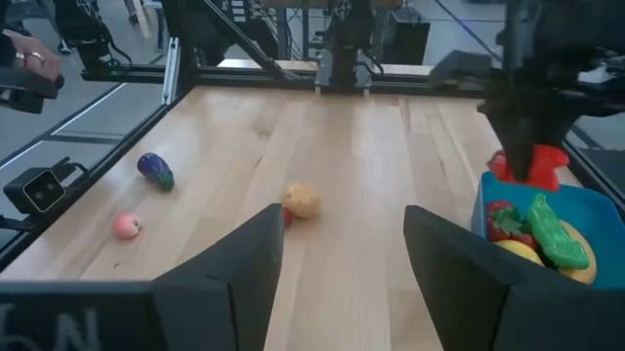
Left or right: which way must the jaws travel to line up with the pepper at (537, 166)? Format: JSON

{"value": "right"}

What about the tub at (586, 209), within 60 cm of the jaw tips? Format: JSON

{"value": true}

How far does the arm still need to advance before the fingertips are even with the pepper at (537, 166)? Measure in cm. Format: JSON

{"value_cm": 15.9}

